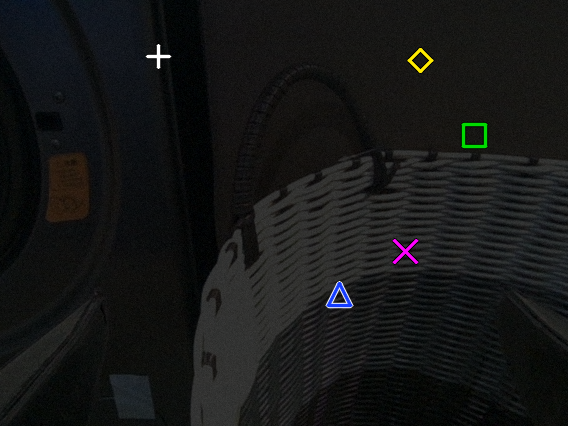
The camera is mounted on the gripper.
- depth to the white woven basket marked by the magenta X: 41.8 centimetres
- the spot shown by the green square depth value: 37.1 centimetres
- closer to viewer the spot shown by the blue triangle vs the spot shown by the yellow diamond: The spot shown by the yellow diamond
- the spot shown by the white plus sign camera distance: 31.5 centimetres
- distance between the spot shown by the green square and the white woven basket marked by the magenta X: 11.2 centimetres
